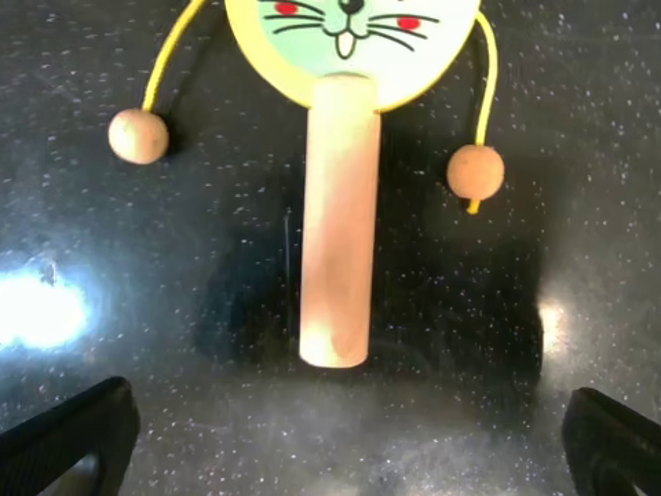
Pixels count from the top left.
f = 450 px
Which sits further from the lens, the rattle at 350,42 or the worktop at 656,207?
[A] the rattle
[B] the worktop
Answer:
B
